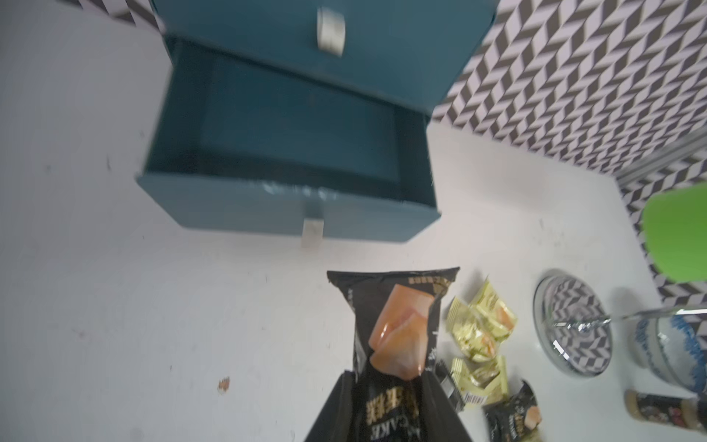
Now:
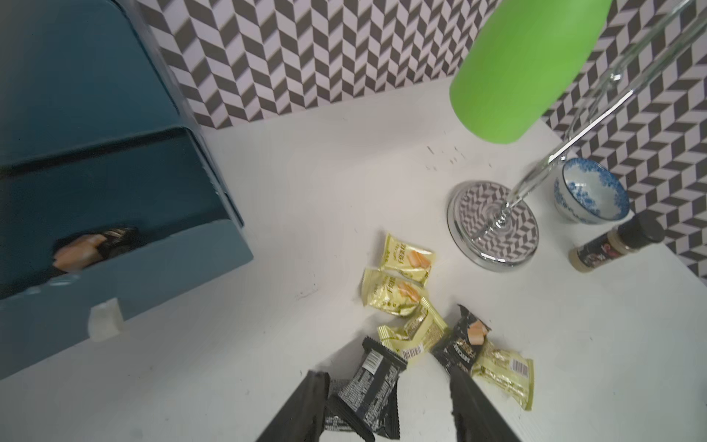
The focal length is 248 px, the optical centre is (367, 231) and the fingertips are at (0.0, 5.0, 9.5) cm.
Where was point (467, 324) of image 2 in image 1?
[529, 404]
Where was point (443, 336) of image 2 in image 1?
[500, 400]
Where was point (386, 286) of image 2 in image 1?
[473, 325]
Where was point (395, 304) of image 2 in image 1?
[471, 345]
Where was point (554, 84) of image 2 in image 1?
out of view
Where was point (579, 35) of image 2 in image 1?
out of view
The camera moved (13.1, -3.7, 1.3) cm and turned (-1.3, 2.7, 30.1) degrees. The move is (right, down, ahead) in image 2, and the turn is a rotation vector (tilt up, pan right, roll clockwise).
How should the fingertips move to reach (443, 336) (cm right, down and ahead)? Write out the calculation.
Match in image 1: (500, 400)
Lens distortion: small
With the camera's turn undone = (500, 400) rotated by (1.3, -2.7, -30.1) degrees = (546, 305)
Shift in x = 546 - 443 = 103 px
Pixels from centre = 546 - 367 = 179 px
Depth = (focal length × move right - pixels from centre × move ahead) / shift = (248 × 13.1 - 179 × 1.3) / 103 = (3248.8 - 232.7) / 103 = 3016.1 / 103 = 29.3 cm
Right of the camera ≈ 8.9 cm
Down from the camera ≈ 11.5 cm
Offset = (right, down, depth) - fingertips = (8.9, 11.5, 29.3) - (0.0, 5.0, 9.5) = (8.9, 6.5, 19.8) cm
Between the fingers? no
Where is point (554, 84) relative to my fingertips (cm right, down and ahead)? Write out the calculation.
Match in image 1: out of view, so can't triangulate
Depth ≈ 18.0 cm
Right of the camera ≈ 13.5 cm
Down from the camera ≈ -10.1 cm
Offset = (right, down, depth) - fingertips = (13.5, -10.1, 18.0) - (0.0, 5.0, 9.5) = (13.5, -15.1, 8.5) cm
Between the fingers? no
